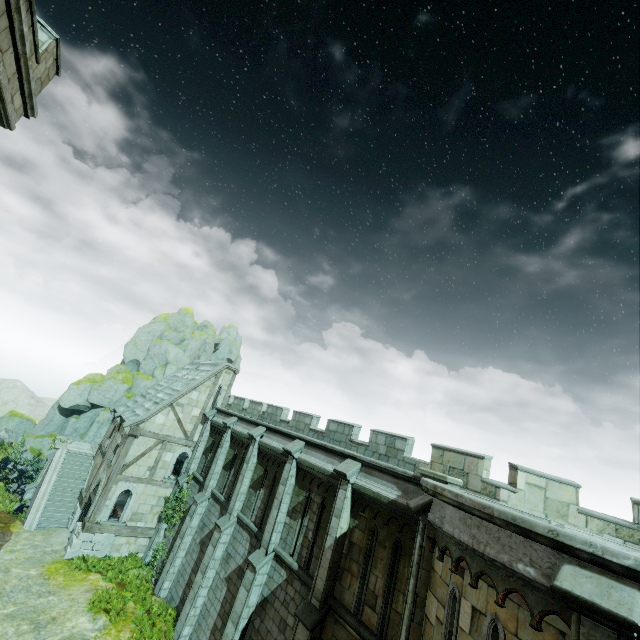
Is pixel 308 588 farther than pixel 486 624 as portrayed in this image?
Yes

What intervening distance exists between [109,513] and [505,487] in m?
22.0

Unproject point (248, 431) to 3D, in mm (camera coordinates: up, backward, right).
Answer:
(-6615, -18984, -4242)

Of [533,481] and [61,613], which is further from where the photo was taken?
[61,613]

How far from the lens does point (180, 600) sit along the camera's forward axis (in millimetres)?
16188

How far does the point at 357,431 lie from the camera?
18078mm

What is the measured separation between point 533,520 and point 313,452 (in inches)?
397

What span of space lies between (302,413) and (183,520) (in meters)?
9.72

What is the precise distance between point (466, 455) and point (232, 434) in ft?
45.2

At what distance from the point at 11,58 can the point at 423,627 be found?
14375mm

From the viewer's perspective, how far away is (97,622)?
14.1 m

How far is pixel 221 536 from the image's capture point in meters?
15.7

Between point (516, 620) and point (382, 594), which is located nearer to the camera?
point (516, 620)

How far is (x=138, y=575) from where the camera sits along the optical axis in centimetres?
1791

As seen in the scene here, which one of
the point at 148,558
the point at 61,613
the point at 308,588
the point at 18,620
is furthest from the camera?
the point at 148,558

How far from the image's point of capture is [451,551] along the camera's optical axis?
6691 millimetres

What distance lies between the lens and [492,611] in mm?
5504

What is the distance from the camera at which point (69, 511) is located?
2225 cm

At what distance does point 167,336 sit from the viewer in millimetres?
38906

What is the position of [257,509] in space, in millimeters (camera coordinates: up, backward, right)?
(-9193, -15523, -3032)

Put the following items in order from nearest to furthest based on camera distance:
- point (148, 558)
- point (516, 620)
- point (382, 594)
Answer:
point (516, 620)
point (382, 594)
point (148, 558)

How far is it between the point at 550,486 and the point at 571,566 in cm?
888

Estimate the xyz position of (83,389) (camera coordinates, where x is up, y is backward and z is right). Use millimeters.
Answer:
(-7059, -32500, -24020)
